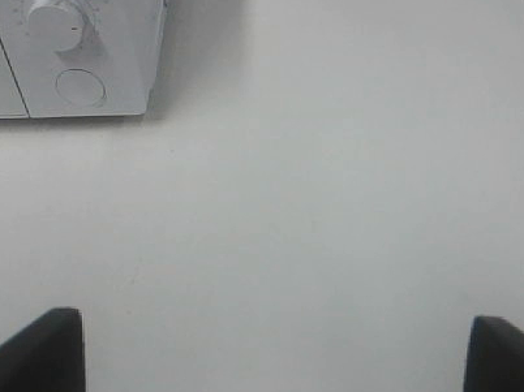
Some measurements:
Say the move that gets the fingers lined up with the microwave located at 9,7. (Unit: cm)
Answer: Left 17.6 cm, up 2.8 cm
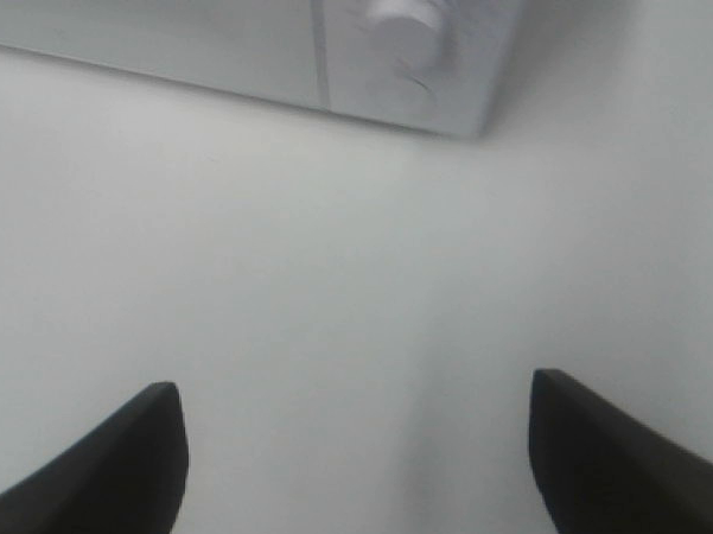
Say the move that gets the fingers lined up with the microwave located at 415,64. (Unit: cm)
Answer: Right 3.8 cm, up 5.9 cm
